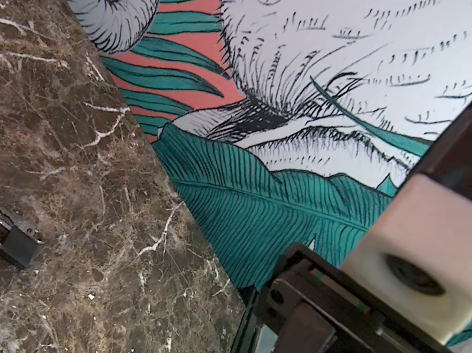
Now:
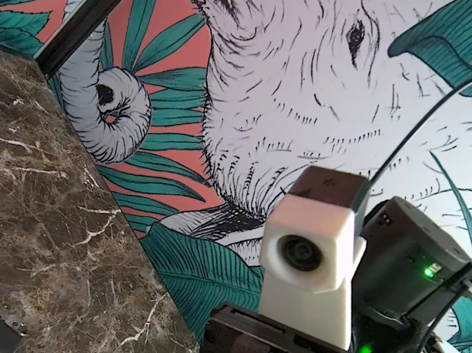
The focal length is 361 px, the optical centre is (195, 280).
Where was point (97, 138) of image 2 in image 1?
[97, 21]
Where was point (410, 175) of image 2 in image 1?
[465, 55]
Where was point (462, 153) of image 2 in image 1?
out of view
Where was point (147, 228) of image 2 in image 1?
[159, 131]
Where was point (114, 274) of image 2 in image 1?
[127, 180]
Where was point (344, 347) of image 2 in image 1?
moved
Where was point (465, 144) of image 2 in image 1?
out of view
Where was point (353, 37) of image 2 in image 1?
out of view
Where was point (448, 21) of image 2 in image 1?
out of view
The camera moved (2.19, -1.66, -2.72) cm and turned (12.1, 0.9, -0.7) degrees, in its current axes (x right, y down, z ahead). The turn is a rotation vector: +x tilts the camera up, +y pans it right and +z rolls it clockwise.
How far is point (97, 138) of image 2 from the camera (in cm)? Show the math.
In image 1: (97, 21)
Lens distortion: small, but non-square pixels can throw off triangulation
Depth by eye: about 75.4 cm
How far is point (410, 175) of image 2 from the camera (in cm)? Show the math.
In image 1: (465, 55)
Lens distortion: small, but non-square pixels can throw off triangulation
Depth by eye: about 59.3 cm
